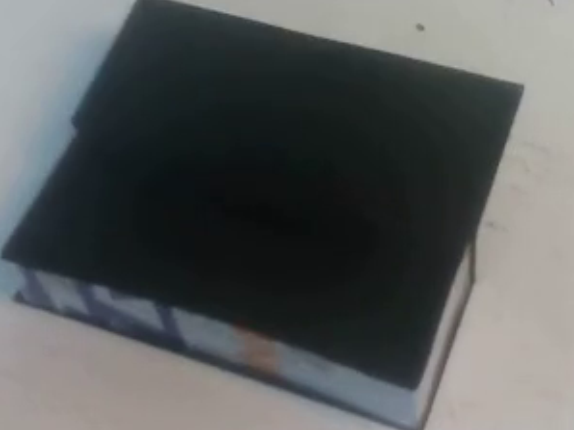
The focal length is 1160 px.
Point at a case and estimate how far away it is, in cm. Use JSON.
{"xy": [272, 188], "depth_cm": 42.9}
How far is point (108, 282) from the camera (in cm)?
41.8
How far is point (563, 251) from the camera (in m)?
0.446
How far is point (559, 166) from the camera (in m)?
0.469
